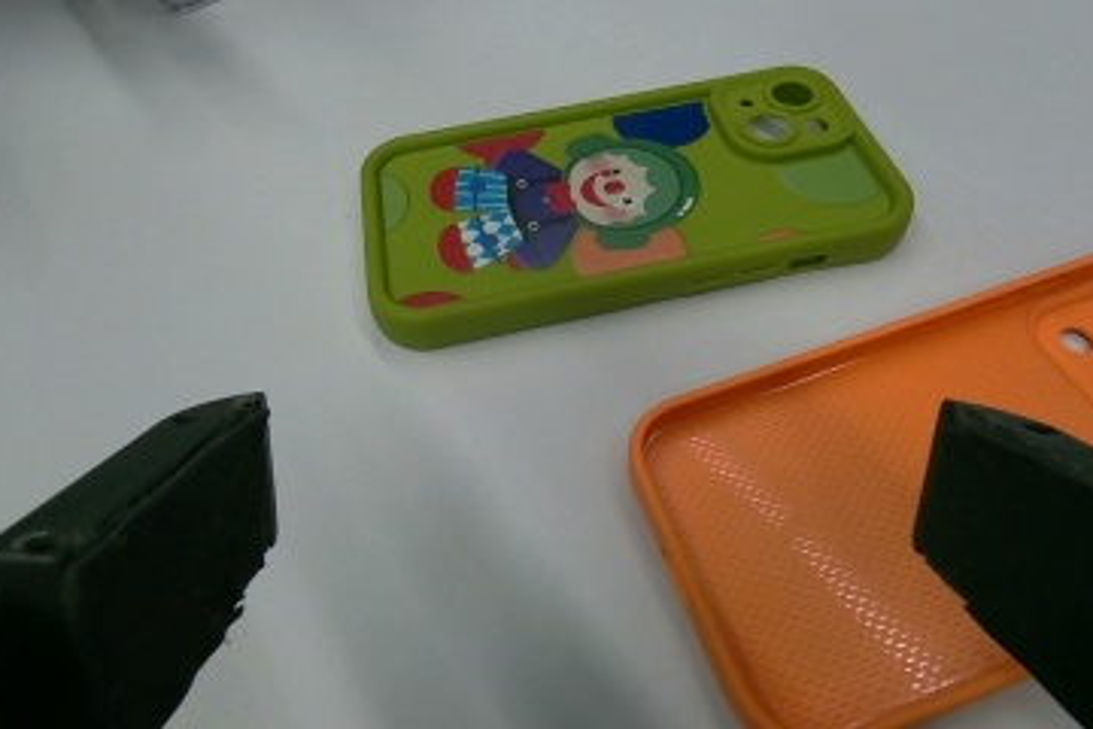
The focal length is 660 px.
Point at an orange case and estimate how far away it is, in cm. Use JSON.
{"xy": [781, 457], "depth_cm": 15.2}
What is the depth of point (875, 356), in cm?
16.3
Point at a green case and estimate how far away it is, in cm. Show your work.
Pixel: (554, 217)
Endpoints: (369, 252), (882, 149)
Span in pixels = sqrt((882 - 369)^2 + (252 - 149)^2) = 523 px
True span: about 14.8 cm
Depth = focal length * true span / span in pixels = 660 * 14.8 / 523 = 18.7 cm
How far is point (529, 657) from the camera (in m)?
0.135
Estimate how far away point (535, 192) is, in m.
0.192
